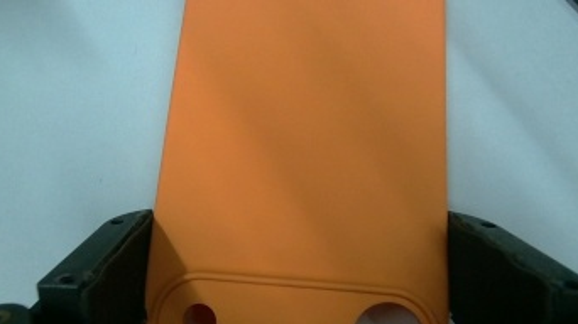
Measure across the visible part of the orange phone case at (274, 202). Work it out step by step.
Real span ≈ 6.6 cm
Edges: (156, 202), (445, 202)
Span in the image = 445 - 156 = 289 px
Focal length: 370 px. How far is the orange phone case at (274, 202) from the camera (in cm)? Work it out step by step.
Depth = focal length · real span / span in the image = 370 · 6.6 / 289 = 8.4 cm
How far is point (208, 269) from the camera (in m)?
0.081
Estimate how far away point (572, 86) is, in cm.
11.1
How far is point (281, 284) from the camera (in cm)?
7.9
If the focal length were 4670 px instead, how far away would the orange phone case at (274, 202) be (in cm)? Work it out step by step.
Depth = focal length · real span / span in the image = 4670 · 6.6 / 289 = 106.7 cm
